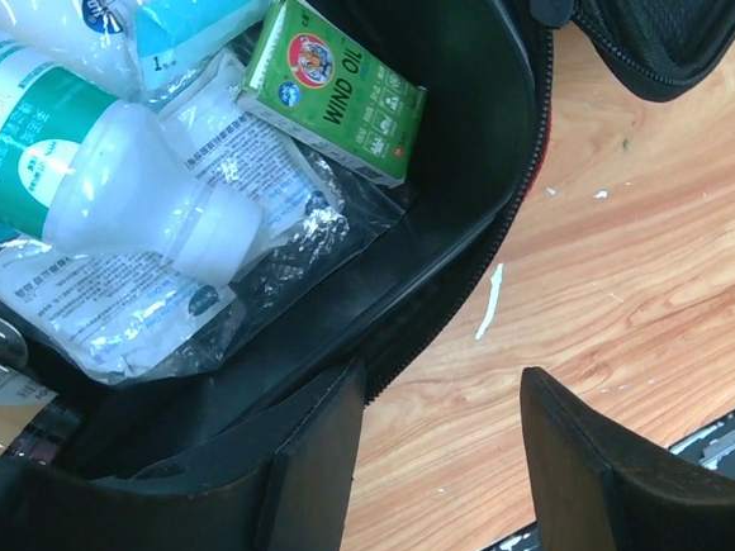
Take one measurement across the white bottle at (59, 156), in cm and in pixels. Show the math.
Real size ≈ 3.8 cm
Edge pixels: (26, 233), (90, 85)
Size in the image = sqrt((90 - 26)^2 + (233 - 85)^2) = 161 px
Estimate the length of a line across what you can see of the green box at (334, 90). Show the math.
Real size ≈ 5.6 cm
Edge pixels: (257, 47), (415, 136)
Size in the image = sqrt((415 - 257)^2 + (136 - 47)^2) = 181 px
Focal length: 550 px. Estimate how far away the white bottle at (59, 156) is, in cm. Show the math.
Distance = focal length * real size / size in the image = 550 * 3.8 / 161 = 13.0 cm
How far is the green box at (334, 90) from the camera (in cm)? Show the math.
Distance = focal length * real size / size in the image = 550 * 5.6 / 181 = 17.0 cm
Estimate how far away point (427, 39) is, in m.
0.162
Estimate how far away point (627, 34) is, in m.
0.133
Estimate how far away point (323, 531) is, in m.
0.109
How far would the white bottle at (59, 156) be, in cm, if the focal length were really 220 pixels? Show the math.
Distance = focal length * real size / size in the image = 220 * 3.8 / 161 = 5.2 cm
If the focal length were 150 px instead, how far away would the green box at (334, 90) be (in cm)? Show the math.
Distance = focal length * real size / size in the image = 150 * 5.6 / 181 = 4.6 cm
